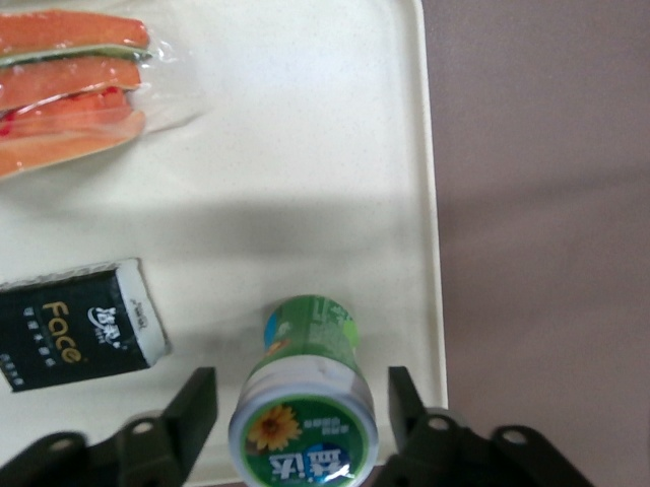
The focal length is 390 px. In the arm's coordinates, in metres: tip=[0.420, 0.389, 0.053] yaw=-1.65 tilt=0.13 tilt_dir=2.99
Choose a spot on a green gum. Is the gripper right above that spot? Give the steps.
Green gum: pixel (306, 407)
Spot straight below the gripper: (305, 378)
Offset right in the picture: about 0.002 m
Offset up in the picture: about 0.003 m
Picture right, in the arm's axes = (cos(yaw), sin(yaw)) = (cos(-1.65), sin(-1.65)) = (-0.079, -0.997)
Picture up, in the arm's axes = (-sin(yaw), cos(yaw)) = (0.997, -0.079)
Move = offset right * picture right + offset up * picture up = 0.002 * (-0.079, -0.997) + 0.003 * (0.997, -0.079) = (0.003, -0.002) m
Goal = tip + move = (0.420, 0.389) + (0.003, -0.002) = (0.423, 0.387) m
Distance to move = sqrt(0.003^2 + (-0.002)^2) = 0.004 m
Lined up (within 0.02 m)? 0.004 < 0.02, so yes
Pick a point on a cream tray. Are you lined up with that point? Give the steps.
Cream tray: pixel (306, 162)
Spot straight below the gripper: (305, 378)
Offset right in the picture: about 0.000 m
Offset up in the picture: about 0.081 m
Picture right, in the arm's axes = (cos(yaw), sin(yaw)) = (cos(-1.65), sin(-1.65)) = (-0.079, -0.997)
Picture up, in the arm's axes = (-sin(yaw), cos(yaw)) = (0.997, -0.079)
Move = offset right * picture right + offset up * picture up = 0.000 * (-0.079, -0.997) + 0.081 * (0.997, -0.079) = (0.081, -0.006) m
Goal = tip + move = (0.420, 0.389) + (0.081, -0.006) = (0.501, 0.383) m
Distance to move = sqrt(0.081^2 + (-0.006)^2) = 0.081 m
Lined up (within 0.02 m)? 0.081 >= 0.02, so no
